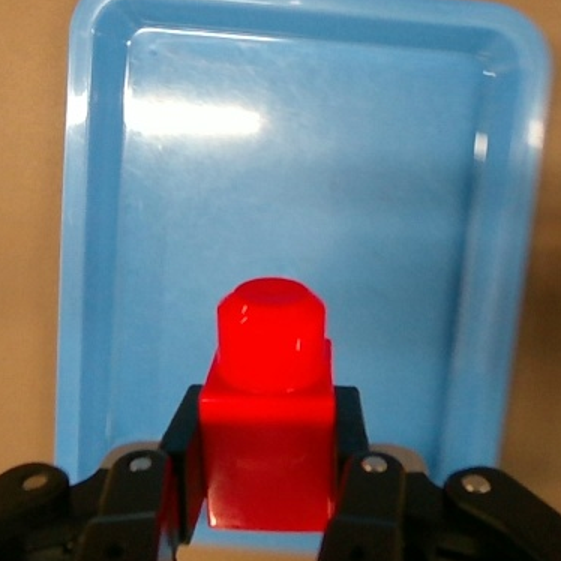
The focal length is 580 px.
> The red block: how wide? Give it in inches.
Approx. 1.3 inches.
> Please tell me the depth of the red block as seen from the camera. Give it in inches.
Approx. 5.3 inches.
